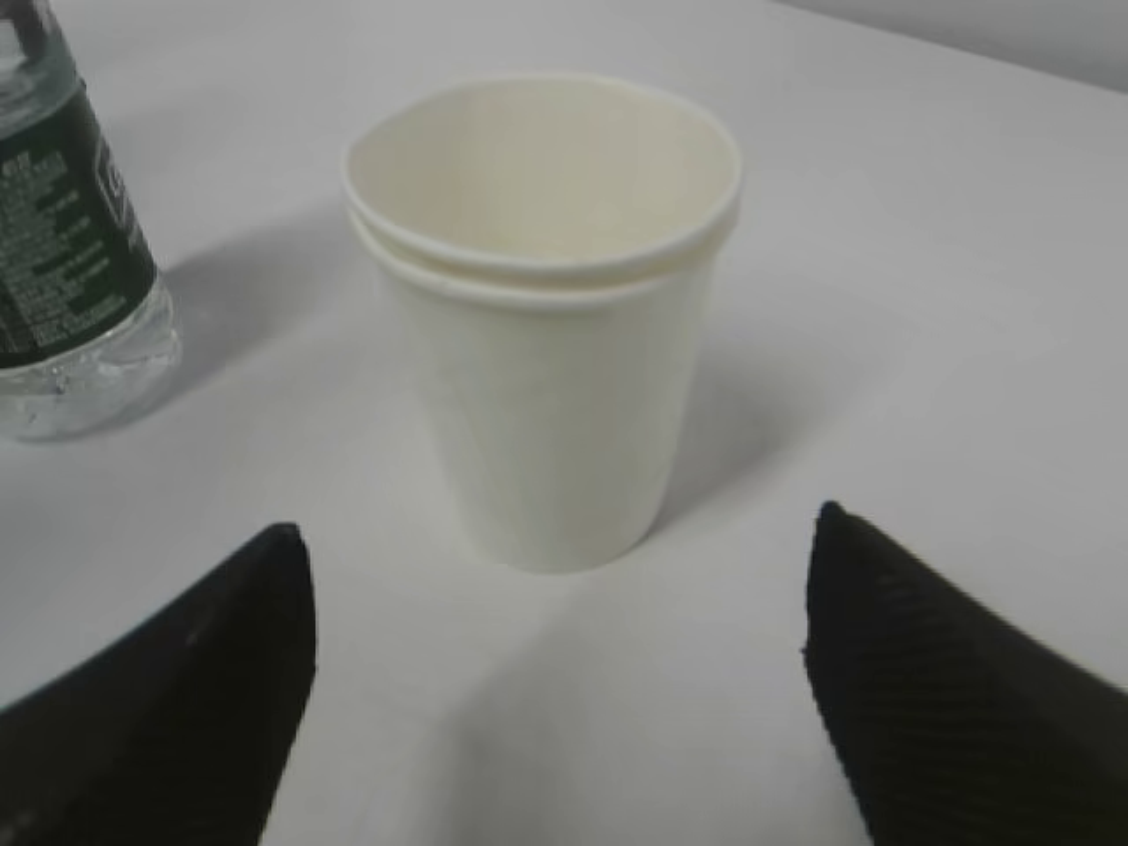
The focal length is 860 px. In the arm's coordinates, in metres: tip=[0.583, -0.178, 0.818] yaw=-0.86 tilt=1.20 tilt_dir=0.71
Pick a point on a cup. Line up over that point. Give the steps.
Cup: pixel (556, 351)
Going straight down, the gripper lands at: (551, 749)
Offset right in the image ≈ 0.000 m
Offset up in the image ≈ 0.035 m
Image right, in the arm's axes = (cos(yaw), sin(yaw)) = (cos(-0.86), sin(-0.86)) = (0.652, -0.758)
Image up, in the arm's axes = (-sin(yaw), cos(yaw)) = (0.758, 0.652)
Move = offset right · image right + offset up · image up = 0.000 · (0.652, -0.758) + 0.035 · (0.758, 0.652) = (0.027, 0.023) m
Target = tip + move = (0.583, -0.178) + (0.027, 0.023) = (0.610, -0.155) m
Distance to move = √(0.027² + 0.023²) = 0.035 m
Lined up before moving (within 0.02 m)? 0.035 ≥ 0.02, so no
